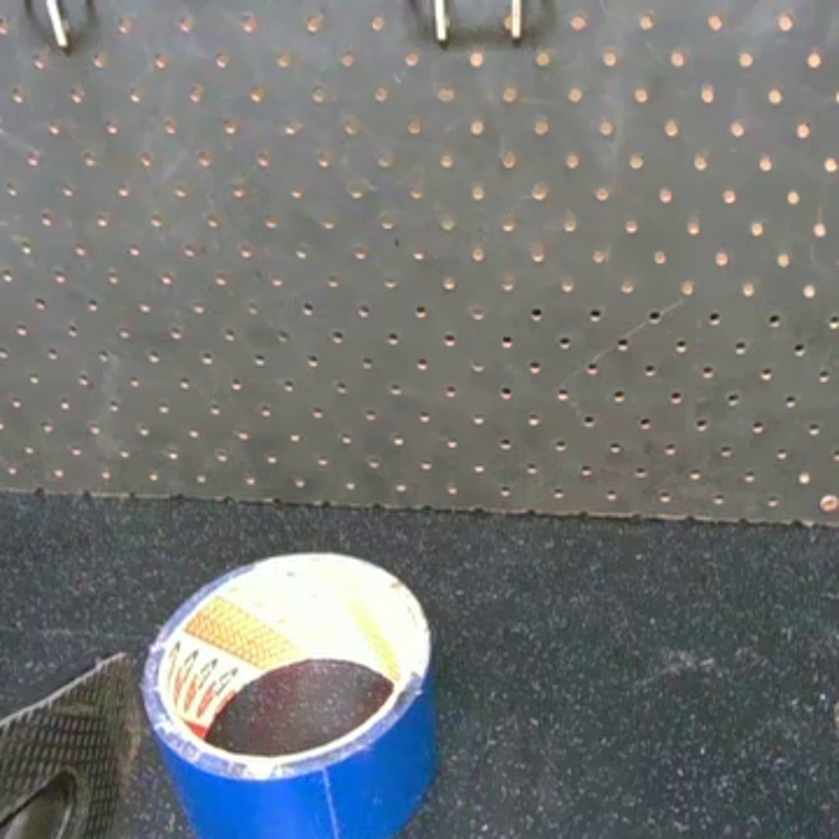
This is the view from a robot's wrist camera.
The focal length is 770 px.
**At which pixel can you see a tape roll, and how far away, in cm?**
(297, 698), 28.6 centimetres

